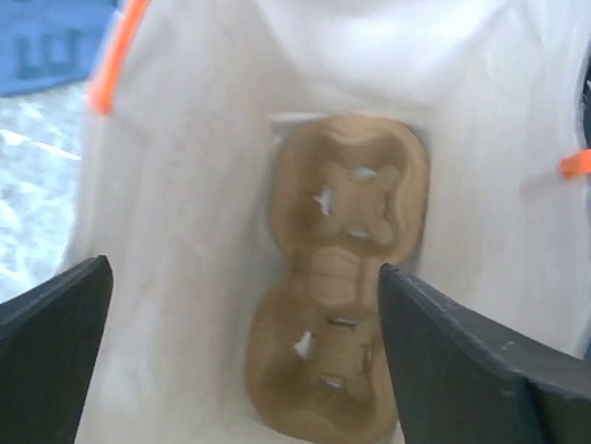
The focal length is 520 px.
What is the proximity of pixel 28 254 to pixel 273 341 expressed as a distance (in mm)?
220

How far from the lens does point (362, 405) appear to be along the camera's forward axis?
13.54 inches

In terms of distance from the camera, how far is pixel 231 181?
307 millimetres

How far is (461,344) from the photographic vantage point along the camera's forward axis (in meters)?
0.09

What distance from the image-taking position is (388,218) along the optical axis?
35.7 cm

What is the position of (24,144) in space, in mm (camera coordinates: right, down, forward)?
(-234, -67, 429)

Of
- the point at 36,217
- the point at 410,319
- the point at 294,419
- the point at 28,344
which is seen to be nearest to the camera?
the point at 28,344

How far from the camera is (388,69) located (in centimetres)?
26.5

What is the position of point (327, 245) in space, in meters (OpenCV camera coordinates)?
(0.021, 0.016, 0.356)

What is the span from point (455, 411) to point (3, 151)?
0.45 m

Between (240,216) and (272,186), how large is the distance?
0.153ft

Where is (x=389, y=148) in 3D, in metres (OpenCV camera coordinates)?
(0.063, -0.049, 0.351)

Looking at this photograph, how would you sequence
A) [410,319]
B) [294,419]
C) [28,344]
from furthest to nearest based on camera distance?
[294,419] → [410,319] → [28,344]

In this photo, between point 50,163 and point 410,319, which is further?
point 50,163

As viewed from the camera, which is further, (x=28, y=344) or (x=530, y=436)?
(x=28, y=344)

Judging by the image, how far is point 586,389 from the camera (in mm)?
66

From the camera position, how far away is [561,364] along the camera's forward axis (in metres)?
0.08

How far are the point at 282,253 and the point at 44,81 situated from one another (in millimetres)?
257

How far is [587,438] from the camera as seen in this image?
0.185ft

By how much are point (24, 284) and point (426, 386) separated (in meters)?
0.39

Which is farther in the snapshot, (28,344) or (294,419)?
(294,419)

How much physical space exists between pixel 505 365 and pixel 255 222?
0.29 m

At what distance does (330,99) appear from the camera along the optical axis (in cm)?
32.6
